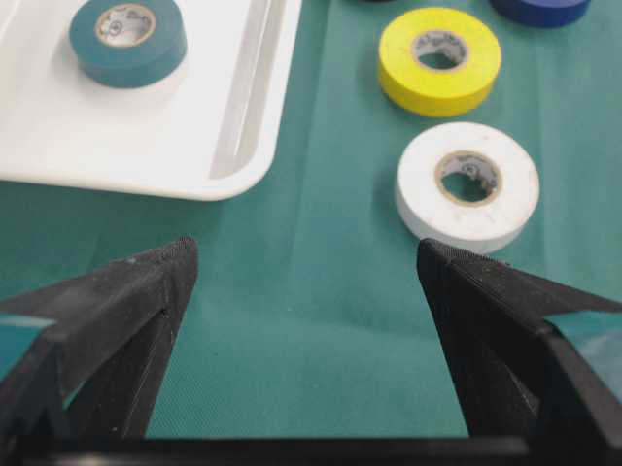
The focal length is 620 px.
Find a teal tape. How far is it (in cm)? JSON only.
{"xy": [128, 44], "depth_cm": 38.7}
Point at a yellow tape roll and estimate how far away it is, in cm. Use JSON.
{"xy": [429, 91], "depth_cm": 37.2}
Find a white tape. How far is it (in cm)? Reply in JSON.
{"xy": [478, 150], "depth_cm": 35.2}
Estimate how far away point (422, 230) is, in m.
0.337
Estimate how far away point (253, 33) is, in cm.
41.7
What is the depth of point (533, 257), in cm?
34.0
